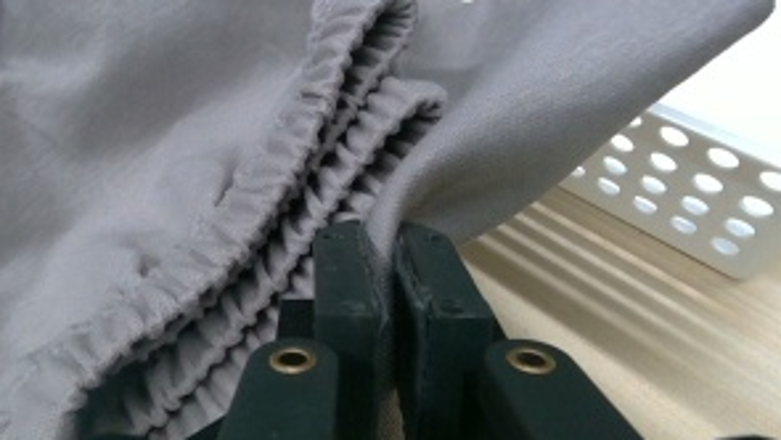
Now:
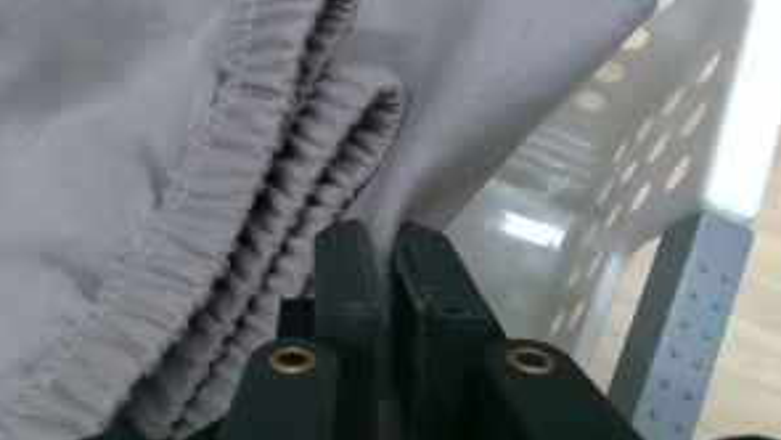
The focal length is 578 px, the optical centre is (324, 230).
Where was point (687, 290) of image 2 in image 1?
out of view
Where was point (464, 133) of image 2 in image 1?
moved
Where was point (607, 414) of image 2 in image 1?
on the gripper
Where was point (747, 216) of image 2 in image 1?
out of view
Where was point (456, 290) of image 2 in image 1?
on the gripper
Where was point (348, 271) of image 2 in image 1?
on the gripper
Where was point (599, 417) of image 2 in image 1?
on the gripper
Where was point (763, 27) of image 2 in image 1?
out of view
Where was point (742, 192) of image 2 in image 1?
out of view
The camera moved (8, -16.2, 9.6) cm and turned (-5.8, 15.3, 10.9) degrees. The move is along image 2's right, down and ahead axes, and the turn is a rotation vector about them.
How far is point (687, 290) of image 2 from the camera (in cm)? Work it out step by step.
Same point in image 1: out of view, so can't triangulate
Depth ≈ 10.8 cm
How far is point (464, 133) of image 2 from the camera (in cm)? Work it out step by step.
Same point in image 1: it moved, so can't triangulate
Depth ≈ 9.7 cm
